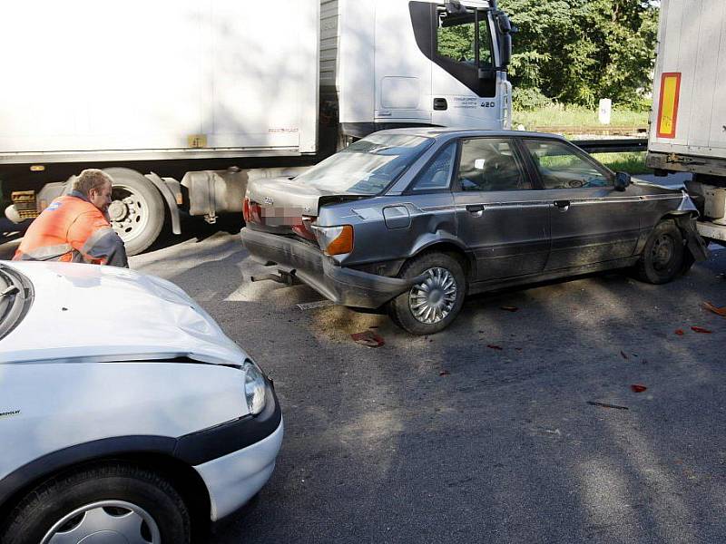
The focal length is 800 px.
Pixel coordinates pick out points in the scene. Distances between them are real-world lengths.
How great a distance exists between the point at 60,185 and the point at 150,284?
17.8 ft

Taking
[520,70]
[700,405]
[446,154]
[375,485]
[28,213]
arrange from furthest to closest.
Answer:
[520,70]
[28,213]
[446,154]
[700,405]
[375,485]

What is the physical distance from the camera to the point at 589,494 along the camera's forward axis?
12.6 ft

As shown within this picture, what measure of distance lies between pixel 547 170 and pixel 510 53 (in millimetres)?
4597

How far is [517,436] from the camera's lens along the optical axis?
447cm

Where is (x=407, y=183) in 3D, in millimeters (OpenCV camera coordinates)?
(332, -668, 6020)

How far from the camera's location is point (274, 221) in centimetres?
639

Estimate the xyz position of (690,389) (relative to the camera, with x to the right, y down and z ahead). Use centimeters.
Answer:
(212, 76, 516)

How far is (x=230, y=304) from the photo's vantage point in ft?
23.1

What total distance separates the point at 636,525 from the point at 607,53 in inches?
1659

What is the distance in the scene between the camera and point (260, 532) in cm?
350

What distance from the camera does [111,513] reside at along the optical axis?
274 cm

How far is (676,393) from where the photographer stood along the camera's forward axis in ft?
16.8

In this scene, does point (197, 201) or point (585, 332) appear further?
point (197, 201)

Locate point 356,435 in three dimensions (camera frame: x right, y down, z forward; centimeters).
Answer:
(-4, 92, 448)

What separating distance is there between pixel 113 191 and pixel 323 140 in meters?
2.96

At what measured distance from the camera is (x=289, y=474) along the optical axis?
402 cm

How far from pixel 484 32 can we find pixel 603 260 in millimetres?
4622

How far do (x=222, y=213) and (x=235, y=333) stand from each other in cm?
490

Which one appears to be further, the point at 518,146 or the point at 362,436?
the point at 518,146

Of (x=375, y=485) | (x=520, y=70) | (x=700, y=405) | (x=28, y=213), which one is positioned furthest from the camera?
(x=520, y=70)

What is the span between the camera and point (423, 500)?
3777 mm

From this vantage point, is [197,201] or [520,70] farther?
[520,70]
